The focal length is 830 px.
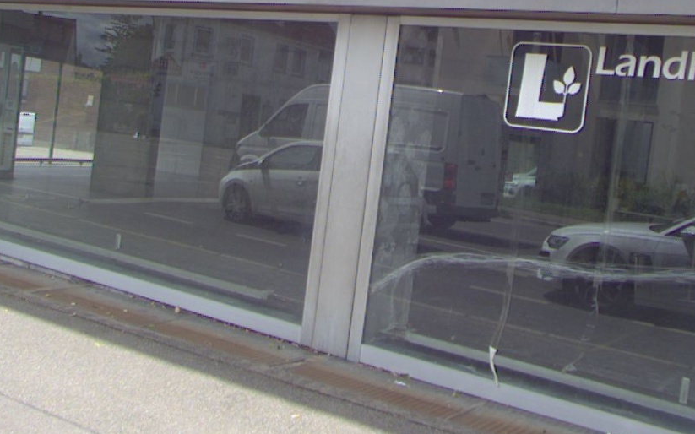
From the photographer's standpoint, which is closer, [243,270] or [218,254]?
[243,270]

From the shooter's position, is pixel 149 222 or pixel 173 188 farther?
pixel 173 188

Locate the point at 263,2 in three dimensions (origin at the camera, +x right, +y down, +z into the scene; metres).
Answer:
(-0.58, -1.42, 5.66)

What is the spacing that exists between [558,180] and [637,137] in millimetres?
7168

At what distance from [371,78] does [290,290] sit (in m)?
2.33

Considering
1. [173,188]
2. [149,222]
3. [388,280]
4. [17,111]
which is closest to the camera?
[388,280]

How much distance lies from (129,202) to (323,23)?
7660 mm

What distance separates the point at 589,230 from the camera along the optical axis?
10.0m

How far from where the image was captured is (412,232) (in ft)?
19.8

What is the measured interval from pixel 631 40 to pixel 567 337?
2912 millimetres

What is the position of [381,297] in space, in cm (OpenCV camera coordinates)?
(23, 53, 573)

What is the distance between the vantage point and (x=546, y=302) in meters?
8.37

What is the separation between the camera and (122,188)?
1336cm

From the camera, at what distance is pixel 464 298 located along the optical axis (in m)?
8.03

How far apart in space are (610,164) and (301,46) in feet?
16.0

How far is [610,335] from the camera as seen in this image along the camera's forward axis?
7.10 m

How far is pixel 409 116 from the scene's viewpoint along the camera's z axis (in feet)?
18.9

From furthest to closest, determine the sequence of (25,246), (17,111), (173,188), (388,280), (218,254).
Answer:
(173,188), (17,111), (218,254), (25,246), (388,280)

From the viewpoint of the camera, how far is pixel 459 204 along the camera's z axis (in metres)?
18.0

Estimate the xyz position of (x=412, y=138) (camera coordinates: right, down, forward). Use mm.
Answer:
(458, -536, 5849)

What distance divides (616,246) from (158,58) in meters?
7.44

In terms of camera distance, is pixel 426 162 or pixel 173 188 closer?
pixel 426 162

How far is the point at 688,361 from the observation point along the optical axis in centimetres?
652
